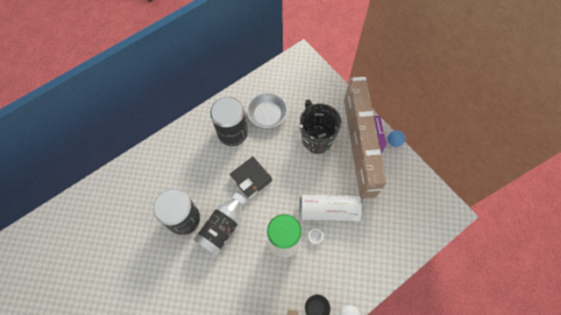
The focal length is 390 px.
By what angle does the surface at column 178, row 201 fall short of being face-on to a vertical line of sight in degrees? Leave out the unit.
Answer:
0
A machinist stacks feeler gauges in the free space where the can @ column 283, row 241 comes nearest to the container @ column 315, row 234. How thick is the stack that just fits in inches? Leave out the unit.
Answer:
0.8
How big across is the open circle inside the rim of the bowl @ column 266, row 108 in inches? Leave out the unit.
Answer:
3.7
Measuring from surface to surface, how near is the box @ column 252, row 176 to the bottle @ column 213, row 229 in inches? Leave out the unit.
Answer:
0.4
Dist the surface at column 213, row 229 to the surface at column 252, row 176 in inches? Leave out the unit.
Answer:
5.9
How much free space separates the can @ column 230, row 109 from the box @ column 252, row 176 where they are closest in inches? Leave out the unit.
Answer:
2.0
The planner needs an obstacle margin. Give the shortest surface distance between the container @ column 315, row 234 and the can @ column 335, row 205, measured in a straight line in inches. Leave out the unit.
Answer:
0.7
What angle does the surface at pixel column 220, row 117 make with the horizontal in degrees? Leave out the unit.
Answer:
1
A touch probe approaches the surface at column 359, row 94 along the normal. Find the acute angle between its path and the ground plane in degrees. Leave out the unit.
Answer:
90
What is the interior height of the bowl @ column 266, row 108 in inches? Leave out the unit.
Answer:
0.7
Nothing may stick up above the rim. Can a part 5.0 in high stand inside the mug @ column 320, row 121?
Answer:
no
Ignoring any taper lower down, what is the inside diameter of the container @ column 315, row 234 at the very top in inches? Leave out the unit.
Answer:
1.0
